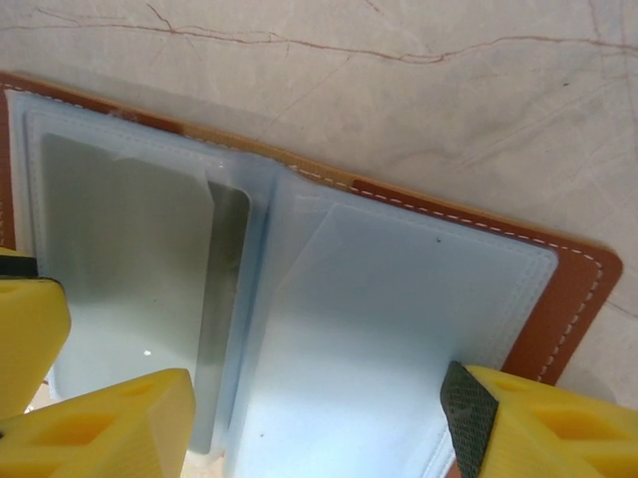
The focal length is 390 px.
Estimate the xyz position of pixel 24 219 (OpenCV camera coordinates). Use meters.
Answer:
(-0.081, -0.006, 0.108)

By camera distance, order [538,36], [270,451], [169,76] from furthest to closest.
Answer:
1. [270,451]
2. [169,76]
3. [538,36]

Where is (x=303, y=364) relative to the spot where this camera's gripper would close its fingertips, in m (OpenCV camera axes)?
(-0.004, -0.003, 0.008)

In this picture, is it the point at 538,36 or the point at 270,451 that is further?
the point at 270,451

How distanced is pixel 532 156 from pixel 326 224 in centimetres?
4.5

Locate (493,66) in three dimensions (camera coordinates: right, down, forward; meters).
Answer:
(0.035, -0.034, 0.075)

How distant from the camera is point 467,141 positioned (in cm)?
8.1

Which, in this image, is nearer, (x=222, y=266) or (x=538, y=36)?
(x=538, y=36)

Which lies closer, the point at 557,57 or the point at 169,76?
the point at 557,57

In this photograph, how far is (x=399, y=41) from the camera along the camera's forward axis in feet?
0.255

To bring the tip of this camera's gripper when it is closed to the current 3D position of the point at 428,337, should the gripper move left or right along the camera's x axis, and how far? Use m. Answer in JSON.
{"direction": "right", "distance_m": 0.025}

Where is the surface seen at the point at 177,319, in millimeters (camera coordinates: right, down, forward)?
(-38, 22, 107)

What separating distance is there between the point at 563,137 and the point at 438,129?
24 mm

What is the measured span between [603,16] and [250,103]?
0.069m

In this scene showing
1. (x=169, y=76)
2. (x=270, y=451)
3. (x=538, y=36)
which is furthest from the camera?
(x=270, y=451)

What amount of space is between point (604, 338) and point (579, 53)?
0.061m

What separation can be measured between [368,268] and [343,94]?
3.9 cm

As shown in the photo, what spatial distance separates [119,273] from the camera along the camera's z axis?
10.7 cm

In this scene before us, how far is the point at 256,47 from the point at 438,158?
46mm

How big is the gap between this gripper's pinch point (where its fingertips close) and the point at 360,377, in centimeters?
1.2

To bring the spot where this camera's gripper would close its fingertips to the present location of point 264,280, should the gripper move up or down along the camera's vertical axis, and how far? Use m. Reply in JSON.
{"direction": "up", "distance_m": 0.025}

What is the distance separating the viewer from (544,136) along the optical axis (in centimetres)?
7.7

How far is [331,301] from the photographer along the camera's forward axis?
0.308 feet

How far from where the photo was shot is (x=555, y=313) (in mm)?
86

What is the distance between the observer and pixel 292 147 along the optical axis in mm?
91

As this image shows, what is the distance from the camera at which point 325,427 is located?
107mm

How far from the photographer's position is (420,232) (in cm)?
8.5
